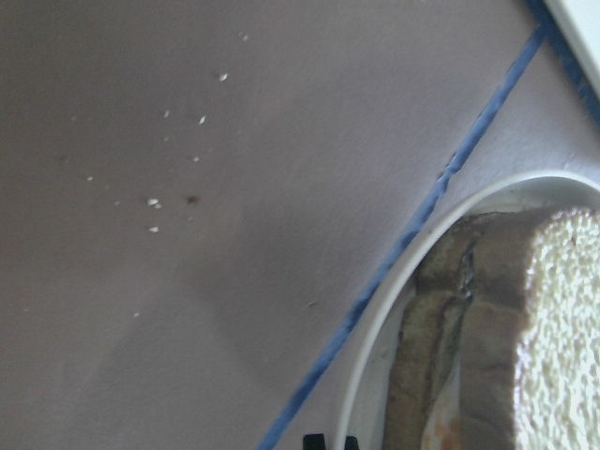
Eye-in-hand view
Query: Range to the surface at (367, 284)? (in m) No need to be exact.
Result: 0.24
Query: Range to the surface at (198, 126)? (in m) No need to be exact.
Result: 0.18
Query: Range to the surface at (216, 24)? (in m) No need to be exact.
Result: 0.17
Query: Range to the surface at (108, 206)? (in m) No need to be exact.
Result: 0.17
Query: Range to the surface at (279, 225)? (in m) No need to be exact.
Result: 0.21
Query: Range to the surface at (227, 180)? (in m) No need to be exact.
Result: 0.19
